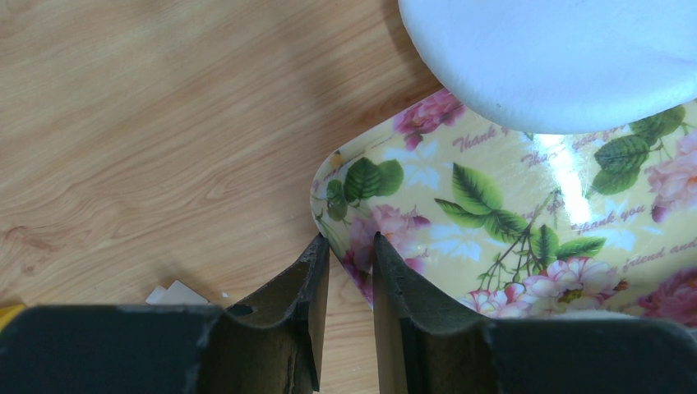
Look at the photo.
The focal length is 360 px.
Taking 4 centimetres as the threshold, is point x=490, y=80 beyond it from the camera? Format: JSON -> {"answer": true}
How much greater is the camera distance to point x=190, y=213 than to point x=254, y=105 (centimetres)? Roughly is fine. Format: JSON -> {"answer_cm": 2}
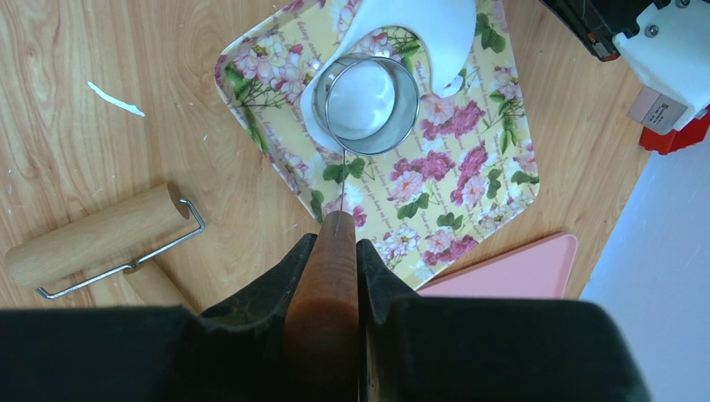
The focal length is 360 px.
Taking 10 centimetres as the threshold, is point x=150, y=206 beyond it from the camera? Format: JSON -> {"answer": true}
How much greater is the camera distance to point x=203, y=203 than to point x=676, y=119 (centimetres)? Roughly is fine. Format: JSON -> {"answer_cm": 8}
